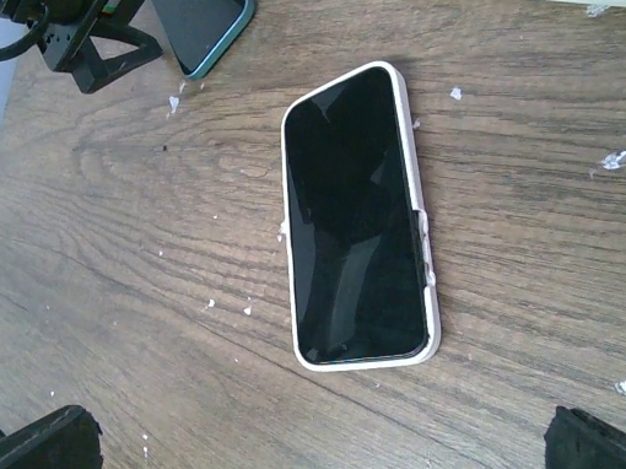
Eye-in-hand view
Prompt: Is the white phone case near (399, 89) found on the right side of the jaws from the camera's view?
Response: yep

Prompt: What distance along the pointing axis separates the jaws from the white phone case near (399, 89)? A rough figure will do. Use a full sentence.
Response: The fingertips would draw level with the white phone case near (399, 89) after a forward move of 7 in.

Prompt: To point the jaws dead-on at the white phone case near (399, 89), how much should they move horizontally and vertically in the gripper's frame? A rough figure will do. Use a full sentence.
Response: In gripper coordinates, pointing the fingers straight at the white phone case near (399, 89) calls for a shift of 1 in right and 2 in up.

